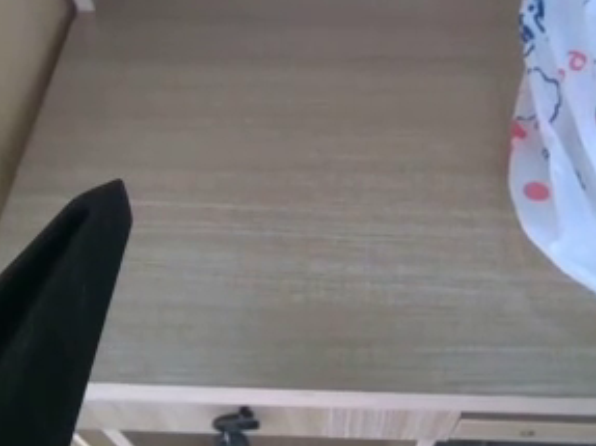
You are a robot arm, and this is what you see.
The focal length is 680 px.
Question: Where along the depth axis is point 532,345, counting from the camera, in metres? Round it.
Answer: 0.41

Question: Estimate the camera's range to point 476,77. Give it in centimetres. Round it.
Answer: 54

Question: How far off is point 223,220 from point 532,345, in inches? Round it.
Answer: 8

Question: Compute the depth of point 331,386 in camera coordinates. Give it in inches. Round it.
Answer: 16

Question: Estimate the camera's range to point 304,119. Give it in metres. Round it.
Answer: 0.51

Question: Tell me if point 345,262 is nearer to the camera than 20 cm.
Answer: no

